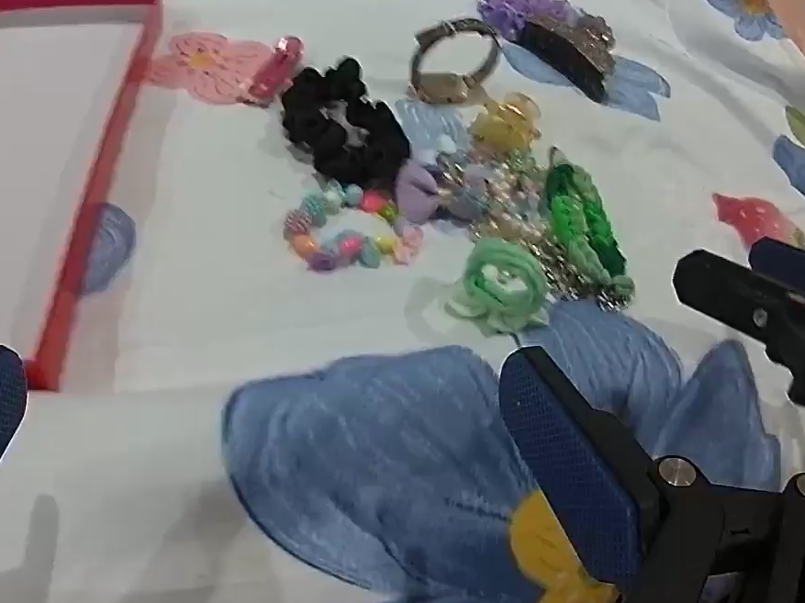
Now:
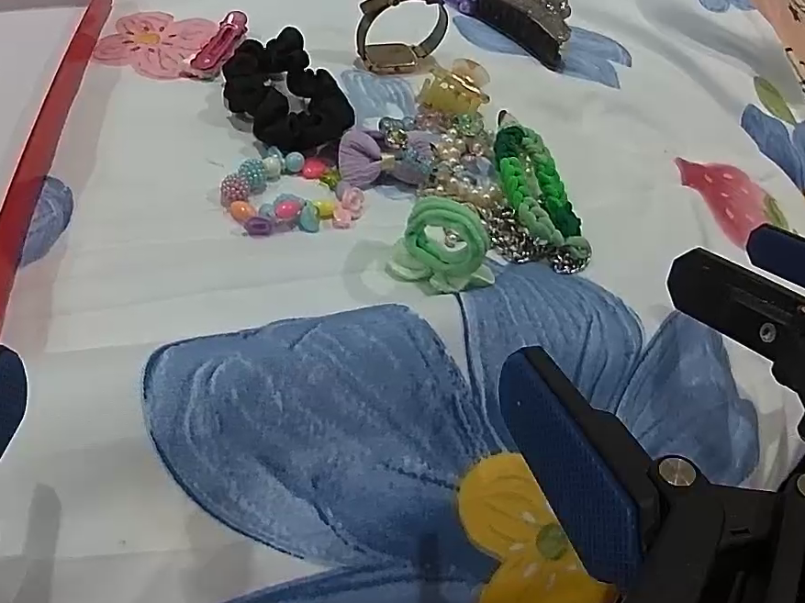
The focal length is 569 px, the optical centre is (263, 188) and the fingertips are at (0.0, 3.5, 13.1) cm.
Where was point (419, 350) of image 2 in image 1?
[481, 391]
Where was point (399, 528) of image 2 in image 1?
[457, 559]
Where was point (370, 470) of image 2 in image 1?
[432, 505]
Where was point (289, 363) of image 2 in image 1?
[361, 405]
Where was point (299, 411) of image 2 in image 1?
[370, 451]
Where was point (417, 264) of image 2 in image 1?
[475, 303]
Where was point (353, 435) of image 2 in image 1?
[418, 473]
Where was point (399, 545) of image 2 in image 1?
[457, 575]
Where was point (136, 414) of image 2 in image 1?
[215, 454]
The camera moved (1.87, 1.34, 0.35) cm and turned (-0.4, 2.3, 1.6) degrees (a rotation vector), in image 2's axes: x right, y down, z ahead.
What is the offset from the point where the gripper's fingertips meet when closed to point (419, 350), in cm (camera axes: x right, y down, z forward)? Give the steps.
Same point in image 1: (481, 391)
Lens distortion: too large to triangulate
Depth by eye ≈ 17.8 cm
Right of the camera ≈ 5.2 cm
Down from the camera ≈ 5.3 cm
Offset = (right, down, depth) − fingertips = (5.2, 5.3, 17.8) − (0.0, 3.5, 13.1) = (5.2, 1.8, 4.7) cm
Is that point where the fingertips would close? no
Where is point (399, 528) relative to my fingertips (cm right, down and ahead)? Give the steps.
Same point in image 1: (457, 559)
Lens distortion: too large to triangulate
Depth by eye ≈ 14.7 cm
Right of the camera ≈ 4.2 cm
Down from the camera ≈ 10.3 cm
Offset = (right, down, depth) − fingertips = (4.2, 10.3, 14.7) − (0.0, 3.5, 13.1) = (4.2, 6.8, 1.6) cm
Is that point where the fingertips would close? no
